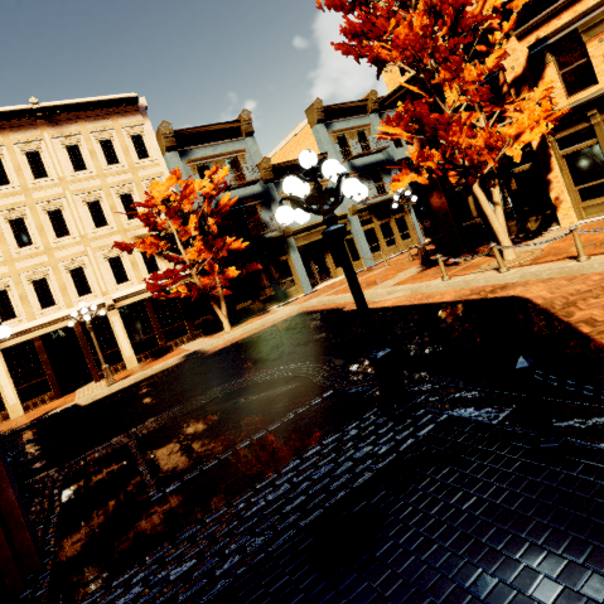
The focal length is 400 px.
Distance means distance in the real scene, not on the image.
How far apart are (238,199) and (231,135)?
394 cm

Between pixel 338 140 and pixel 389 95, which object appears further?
pixel 338 140

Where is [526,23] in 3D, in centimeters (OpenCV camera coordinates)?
(776, -966, 1333)

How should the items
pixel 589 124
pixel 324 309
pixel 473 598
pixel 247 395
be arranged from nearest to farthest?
pixel 473 598 → pixel 247 395 → pixel 589 124 → pixel 324 309

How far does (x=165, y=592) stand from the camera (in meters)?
3.89

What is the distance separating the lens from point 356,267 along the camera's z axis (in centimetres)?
2644

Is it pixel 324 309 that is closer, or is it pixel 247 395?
pixel 247 395

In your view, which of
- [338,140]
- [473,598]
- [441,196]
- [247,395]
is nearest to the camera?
[473,598]

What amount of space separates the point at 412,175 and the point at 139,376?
13035mm

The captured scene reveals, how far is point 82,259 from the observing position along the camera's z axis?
62.9 ft

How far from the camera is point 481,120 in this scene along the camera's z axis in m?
12.5

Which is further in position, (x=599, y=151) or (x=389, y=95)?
(x=389, y=95)

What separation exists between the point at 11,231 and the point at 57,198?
2461mm

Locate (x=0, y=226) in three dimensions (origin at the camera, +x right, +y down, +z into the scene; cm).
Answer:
(-1367, -346, 1759)

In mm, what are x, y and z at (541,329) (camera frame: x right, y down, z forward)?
(3996, 429, 6960)

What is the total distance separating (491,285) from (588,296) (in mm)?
3392

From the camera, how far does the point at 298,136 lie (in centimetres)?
2786

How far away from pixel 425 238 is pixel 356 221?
7.43 meters

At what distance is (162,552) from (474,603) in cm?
315

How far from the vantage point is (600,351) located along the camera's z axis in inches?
219

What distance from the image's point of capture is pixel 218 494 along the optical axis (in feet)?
17.3

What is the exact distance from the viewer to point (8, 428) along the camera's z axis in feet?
52.4

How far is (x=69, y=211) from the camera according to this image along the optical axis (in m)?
19.1
